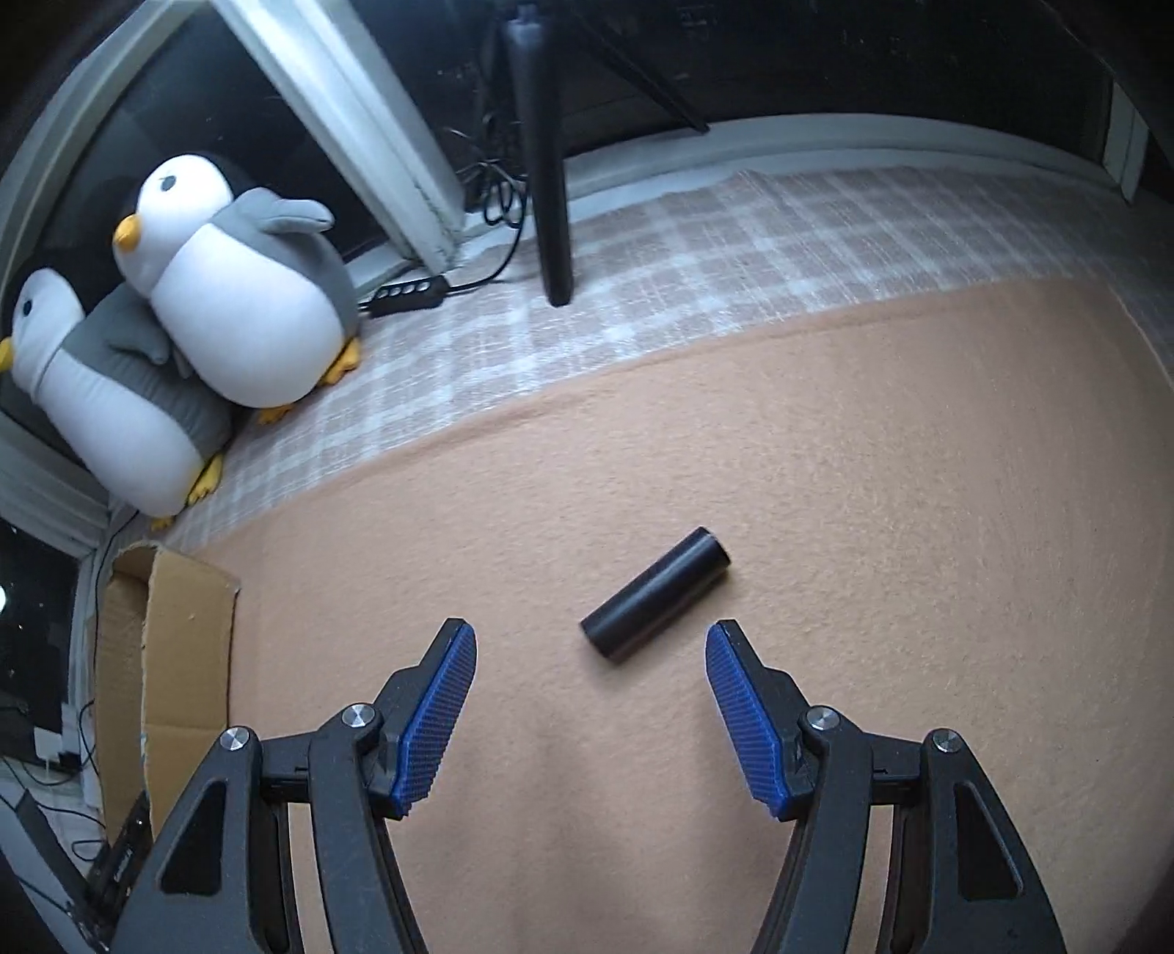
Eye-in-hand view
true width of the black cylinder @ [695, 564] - 0.019 metres
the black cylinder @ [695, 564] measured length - 0.051 metres
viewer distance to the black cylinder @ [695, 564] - 0.140 metres
